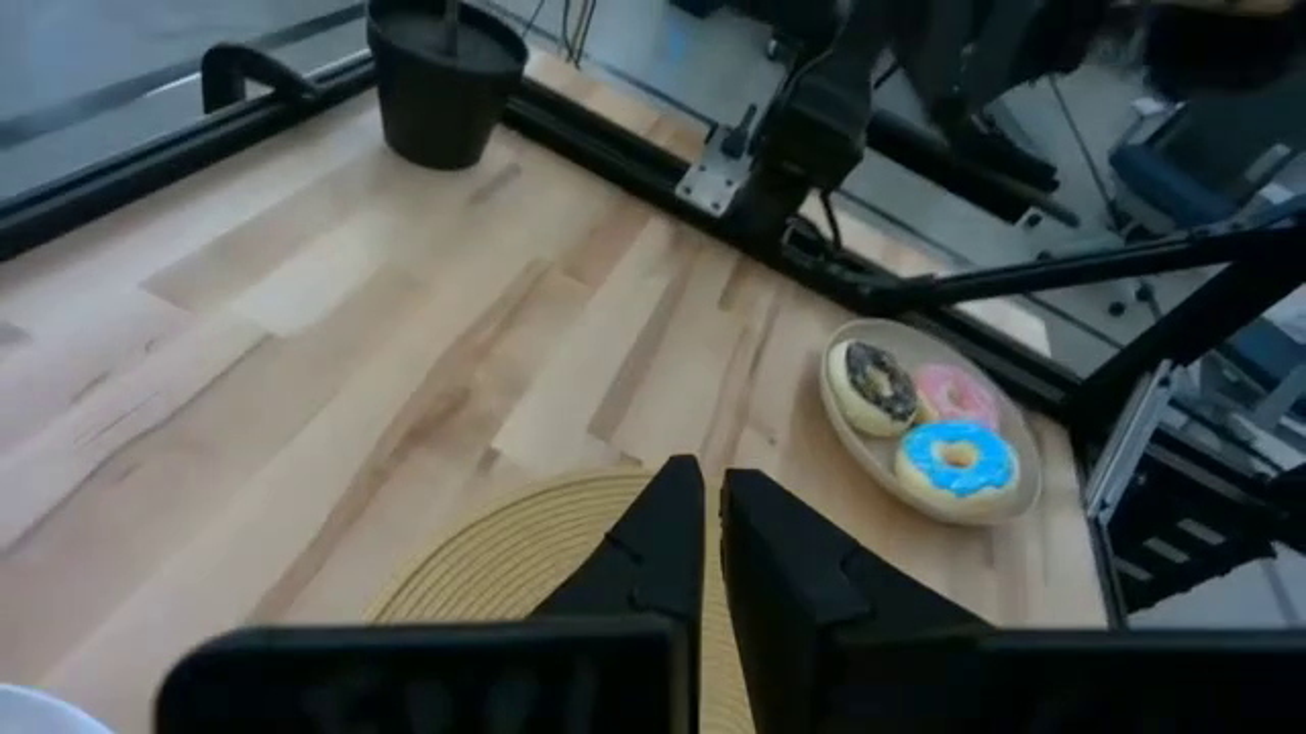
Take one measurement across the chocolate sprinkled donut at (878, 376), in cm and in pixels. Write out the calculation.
Real size ≈ 7.4 cm
Edge pixels: (846, 346), (916, 415)
Apparent size = √((916 − 846)² + (415 − 346)²) = 98 px
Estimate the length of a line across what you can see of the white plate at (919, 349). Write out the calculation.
Real size ≈ 18.9 cm
Edge pixels: (836, 332), (1017, 514)
Apparent size = √((1017 − 836)² + (514 − 332)²) = 257 px
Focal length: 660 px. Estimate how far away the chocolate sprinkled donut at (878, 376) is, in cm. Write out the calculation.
Depth = focal length × real size / apparent size = 660 × 7.4 / 98 = 49.8 cm
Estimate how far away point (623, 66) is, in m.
2.925
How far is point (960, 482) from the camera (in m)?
0.453
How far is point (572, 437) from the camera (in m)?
0.417
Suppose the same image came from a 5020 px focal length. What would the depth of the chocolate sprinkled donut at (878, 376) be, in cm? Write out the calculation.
Depth = focal length × real size / apparent size = 5020 × 7.4 / 98 = 379.1 cm
